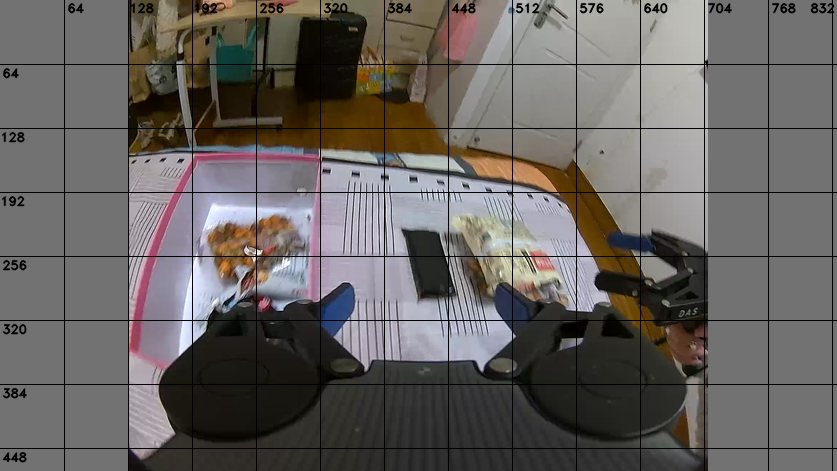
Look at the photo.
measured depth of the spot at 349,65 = 122.0 centimetres
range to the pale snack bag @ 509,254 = 35.4 centimetres
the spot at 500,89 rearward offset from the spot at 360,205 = 74.1 centimetres
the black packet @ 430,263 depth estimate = 38.1 centimetres
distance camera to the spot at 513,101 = 123.1 centimetres
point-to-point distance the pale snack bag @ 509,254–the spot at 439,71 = 139.1 centimetres
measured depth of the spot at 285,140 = 106.3 centimetres
